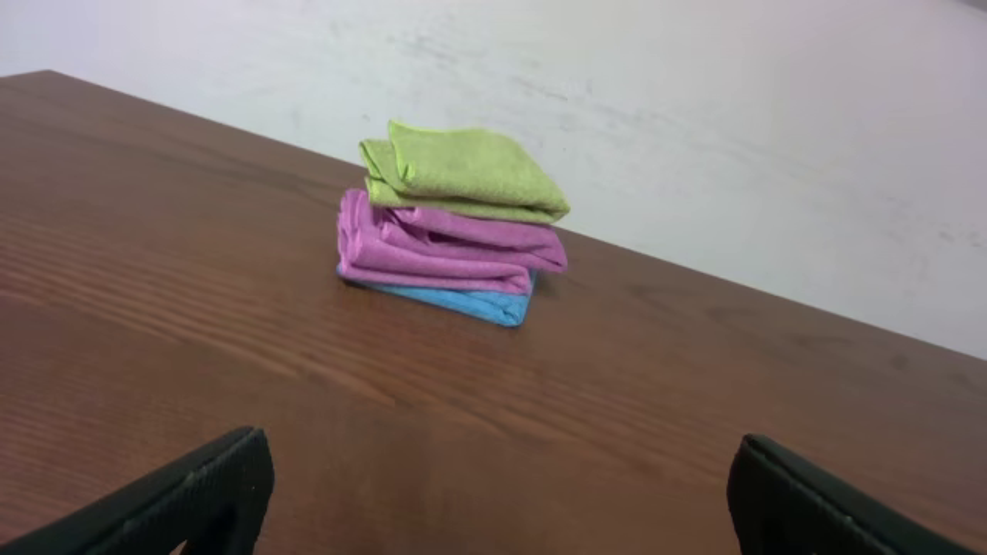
How far left/right must the TCP travel to sit in line with the purple cloth @ column 429, row 232, in cm? A rough figure will do. Don't use digits. Five centimetres left
Euclidean distance, fingertips → the green cloth @ column 464, row 171, in cm? A rough figure will do. Don't use digits. Thirty-three centimetres
How far in front of the end effector tip, along its axis, is the purple cloth @ column 429, row 232, in cm? A rough figure will do. Don't use digits. Thirty centimetres
